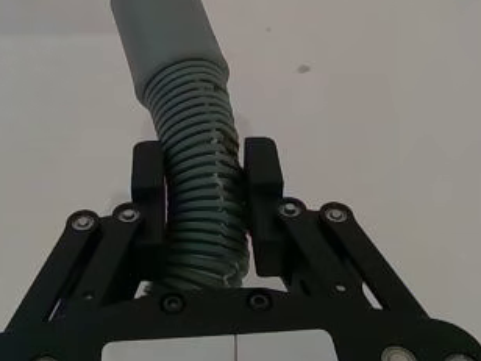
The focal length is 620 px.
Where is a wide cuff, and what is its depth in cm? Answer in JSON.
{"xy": [167, 27], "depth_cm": 17.3}
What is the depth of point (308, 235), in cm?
14.2
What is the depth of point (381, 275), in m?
0.13
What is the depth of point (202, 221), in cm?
15.4
